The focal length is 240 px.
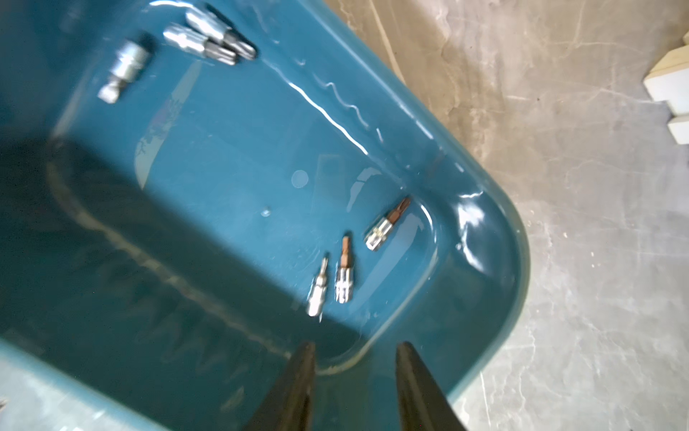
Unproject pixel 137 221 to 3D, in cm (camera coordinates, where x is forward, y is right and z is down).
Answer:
(15.1, -13.3, 0.3)

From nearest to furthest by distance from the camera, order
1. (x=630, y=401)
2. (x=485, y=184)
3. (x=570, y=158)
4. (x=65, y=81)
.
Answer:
(x=485, y=184)
(x=65, y=81)
(x=570, y=158)
(x=630, y=401)

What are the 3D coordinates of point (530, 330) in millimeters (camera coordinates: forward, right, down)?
(194, 144, 86)

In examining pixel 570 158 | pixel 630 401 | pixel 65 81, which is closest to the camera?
pixel 65 81

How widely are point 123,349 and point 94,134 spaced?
114 mm

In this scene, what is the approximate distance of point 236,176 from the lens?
0.152 m

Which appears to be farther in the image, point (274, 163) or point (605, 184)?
point (605, 184)

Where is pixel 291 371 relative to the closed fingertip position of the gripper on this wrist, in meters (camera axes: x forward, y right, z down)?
(-0.018, -0.019, -0.004)

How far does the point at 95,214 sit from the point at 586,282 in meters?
0.348

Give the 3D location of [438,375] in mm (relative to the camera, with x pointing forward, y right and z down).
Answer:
(125, 45, 77)

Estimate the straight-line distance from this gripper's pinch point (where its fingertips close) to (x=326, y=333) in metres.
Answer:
0.084

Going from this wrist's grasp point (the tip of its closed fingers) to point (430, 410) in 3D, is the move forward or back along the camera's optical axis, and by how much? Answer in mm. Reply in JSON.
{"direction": "back", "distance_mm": 31}

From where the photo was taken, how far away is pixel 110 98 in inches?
5.37

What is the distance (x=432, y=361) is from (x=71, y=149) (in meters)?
0.233

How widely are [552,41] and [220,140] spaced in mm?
222

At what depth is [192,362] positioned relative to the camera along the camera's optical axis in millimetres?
131

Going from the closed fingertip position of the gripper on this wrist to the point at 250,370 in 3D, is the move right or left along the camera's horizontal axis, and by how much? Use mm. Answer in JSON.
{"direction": "left", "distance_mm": 62}

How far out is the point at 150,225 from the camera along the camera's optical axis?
15.2cm

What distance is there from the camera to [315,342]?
0.173 m

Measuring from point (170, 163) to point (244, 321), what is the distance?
0.349ft

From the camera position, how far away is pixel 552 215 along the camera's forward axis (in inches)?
7.04

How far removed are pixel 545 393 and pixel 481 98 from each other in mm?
231

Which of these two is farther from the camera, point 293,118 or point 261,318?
point 261,318

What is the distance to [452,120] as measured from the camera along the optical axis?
0.530ft

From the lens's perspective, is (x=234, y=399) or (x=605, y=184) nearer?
(x=234, y=399)

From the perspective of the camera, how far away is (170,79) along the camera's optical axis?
13.9 centimetres

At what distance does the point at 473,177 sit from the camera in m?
0.099
